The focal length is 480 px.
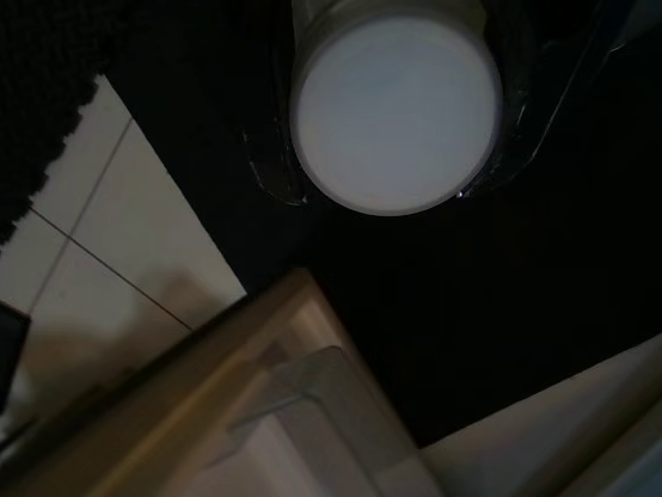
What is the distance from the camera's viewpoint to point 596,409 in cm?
65.5

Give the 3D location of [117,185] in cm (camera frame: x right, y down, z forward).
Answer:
(-33.6, -9.8, 74.3)

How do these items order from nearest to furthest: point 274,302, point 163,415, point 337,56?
point 337,56 < point 163,415 < point 274,302

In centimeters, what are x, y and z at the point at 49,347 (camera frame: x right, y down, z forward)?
(-50.4, 17.7, 83.9)

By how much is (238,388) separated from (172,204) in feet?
1.499

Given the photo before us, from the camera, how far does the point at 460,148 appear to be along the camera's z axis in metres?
0.075

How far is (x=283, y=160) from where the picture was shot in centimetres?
8.4

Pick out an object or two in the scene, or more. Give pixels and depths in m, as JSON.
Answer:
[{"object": "white-capped bottle", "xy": [393, 112], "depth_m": 0.071}]

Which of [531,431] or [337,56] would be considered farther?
[531,431]

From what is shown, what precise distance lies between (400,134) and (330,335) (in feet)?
1.838

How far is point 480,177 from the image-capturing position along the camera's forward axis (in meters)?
0.087

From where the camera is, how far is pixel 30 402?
0.869 metres

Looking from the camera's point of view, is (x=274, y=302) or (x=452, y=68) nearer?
(x=452, y=68)

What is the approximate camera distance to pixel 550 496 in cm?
67.4

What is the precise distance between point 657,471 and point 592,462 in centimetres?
10.4

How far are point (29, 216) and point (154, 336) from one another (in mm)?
291

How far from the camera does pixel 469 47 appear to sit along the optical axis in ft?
0.218

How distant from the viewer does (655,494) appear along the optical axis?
1.804 ft
